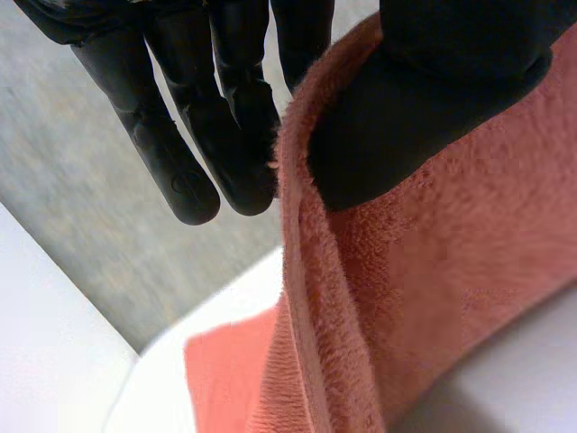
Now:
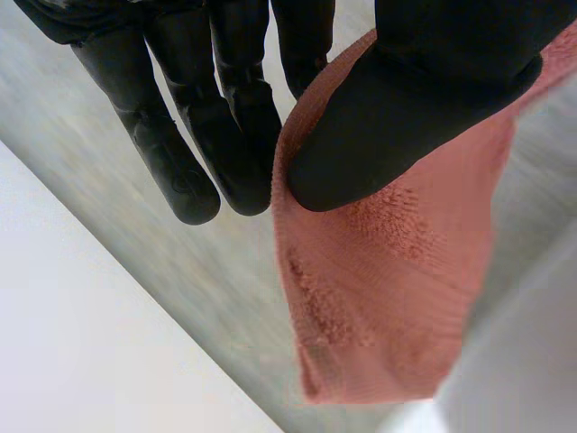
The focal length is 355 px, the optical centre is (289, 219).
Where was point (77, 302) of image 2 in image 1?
out of view
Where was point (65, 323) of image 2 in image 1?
out of view
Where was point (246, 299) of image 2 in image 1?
[76, 185]
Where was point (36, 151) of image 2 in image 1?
out of view
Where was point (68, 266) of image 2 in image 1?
out of view
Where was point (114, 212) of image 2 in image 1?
out of view
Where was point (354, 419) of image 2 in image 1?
[164, 305]
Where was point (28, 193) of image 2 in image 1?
out of view
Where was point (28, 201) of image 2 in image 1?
out of view
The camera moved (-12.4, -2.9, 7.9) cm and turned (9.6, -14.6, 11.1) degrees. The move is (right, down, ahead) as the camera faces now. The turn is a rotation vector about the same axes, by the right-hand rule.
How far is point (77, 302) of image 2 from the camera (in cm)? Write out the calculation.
In image 1: out of view, so can't triangulate
Estimated depth ~ 54.4 cm
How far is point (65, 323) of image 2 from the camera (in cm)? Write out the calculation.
In image 1: out of view, so can't triangulate
Estimated depth ~ 52.4 cm
